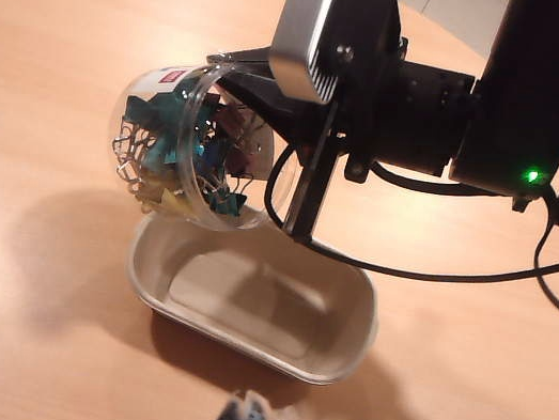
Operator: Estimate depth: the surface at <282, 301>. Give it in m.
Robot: 0.404
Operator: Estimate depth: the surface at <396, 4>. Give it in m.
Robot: 0.227
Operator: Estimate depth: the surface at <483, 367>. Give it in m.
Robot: 0.424
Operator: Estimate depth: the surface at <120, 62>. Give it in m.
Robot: 0.529
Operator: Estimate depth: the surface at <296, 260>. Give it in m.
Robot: 0.408
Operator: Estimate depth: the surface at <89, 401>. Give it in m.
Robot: 0.326
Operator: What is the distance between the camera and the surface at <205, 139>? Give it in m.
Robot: 0.277
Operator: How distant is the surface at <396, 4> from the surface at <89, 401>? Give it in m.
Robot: 0.305
